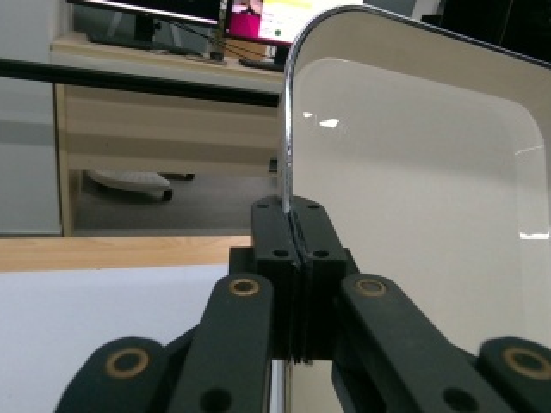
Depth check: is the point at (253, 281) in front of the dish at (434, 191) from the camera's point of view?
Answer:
yes
